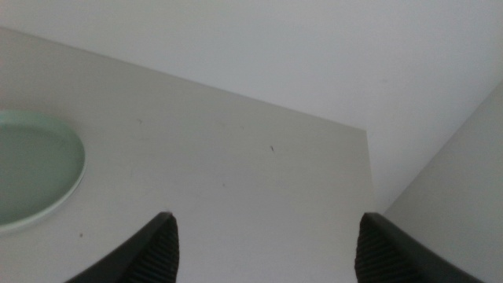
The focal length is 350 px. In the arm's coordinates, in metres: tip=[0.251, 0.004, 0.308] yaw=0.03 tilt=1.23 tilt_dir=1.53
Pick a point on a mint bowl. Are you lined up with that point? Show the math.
Mint bowl: at (32, 164)
Going straight down, the gripper lands: below the image
Error right in the image ≈ -0.236 m
Error up in the image ≈ 0.250 m
Image right, in the arm's axes = (cos(yaw), sin(yaw)) = (cos(0.03), sin(0.03)) = (1.000, 0.030)
Image up, in the arm's axes = (-sin(yaw), cos(yaw)) = (-0.030, 1.000)
Move = error right × image right + error up × image up = -0.236 × (1.000, 0.030) + 0.250 × (-0.030, 1.000) = (-0.243, 0.243) m
Target = tip + move = (0.251, 0.004) + (-0.243, 0.243) = (0.008, 0.247) m
Length of the move = √((-0.243)² + 0.243²) = 0.344 m
Lined up (within 0.02 m)? 0.344 ≥ 0.02, so no
